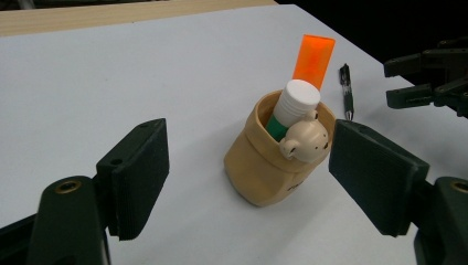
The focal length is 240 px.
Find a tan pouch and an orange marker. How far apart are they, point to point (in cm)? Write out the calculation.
Tan pouch: pixel (267, 176), depth ≈ 18.7 cm
Orange marker: pixel (317, 45), depth ≈ 18.1 cm
Difference across the image ≈ 10.6 cm
Depth difference = 18.7 - 18.1 = 0.6 cm
Straight-line distance = sqrt(difference across the image^2 + depth difference^2) = sqrt(10.6^2 + 0.6^2) = 10.6 cm
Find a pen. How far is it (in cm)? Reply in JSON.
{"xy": [344, 80], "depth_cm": 38.4}
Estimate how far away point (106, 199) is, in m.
0.07
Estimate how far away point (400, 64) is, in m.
0.31
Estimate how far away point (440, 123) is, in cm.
38.8
